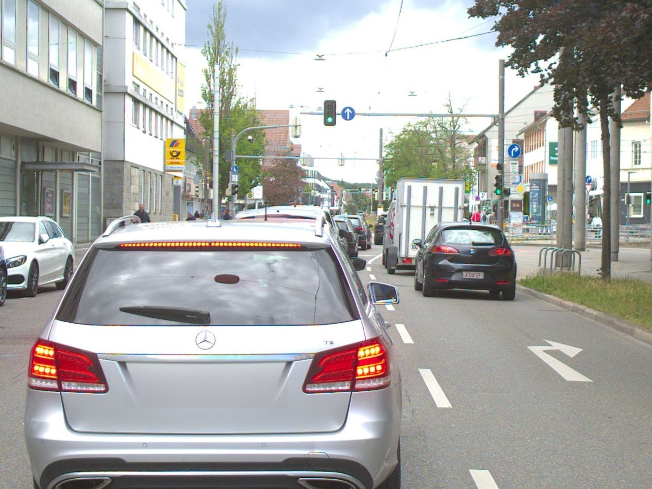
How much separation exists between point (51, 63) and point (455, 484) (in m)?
40.1

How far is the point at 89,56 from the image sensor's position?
176 ft

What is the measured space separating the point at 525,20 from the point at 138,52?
1394 inches

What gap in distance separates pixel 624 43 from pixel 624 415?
12.2 m

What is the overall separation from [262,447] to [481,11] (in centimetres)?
2776

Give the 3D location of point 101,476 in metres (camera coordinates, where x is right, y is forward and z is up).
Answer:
(-0.98, 6.69, -1.00)

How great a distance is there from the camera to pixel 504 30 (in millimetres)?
32612

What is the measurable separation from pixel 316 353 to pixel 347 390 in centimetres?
22

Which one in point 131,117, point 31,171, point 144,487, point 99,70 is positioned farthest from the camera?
point 131,117

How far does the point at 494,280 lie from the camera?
27938mm

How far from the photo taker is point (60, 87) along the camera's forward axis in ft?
156

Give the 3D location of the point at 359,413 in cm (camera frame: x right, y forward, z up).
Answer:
(15, 682, -75)

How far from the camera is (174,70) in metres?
78.7

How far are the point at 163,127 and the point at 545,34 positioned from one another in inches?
1771

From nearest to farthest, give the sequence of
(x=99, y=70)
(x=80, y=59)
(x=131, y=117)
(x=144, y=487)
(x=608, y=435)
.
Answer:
(x=144, y=487) < (x=608, y=435) < (x=80, y=59) < (x=99, y=70) < (x=131, y=117)

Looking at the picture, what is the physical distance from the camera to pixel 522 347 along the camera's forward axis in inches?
726

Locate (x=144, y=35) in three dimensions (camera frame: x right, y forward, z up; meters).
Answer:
(-7.85, 66.25, 8.95)

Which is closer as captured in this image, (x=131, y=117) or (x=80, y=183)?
(x=80, y=183)

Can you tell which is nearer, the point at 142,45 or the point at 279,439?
the point at 279,439

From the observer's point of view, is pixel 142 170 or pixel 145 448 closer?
pixel 145 448

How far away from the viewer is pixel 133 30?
65117 millimetres

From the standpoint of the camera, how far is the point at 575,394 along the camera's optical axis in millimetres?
13765

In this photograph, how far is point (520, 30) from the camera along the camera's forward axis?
3216cm
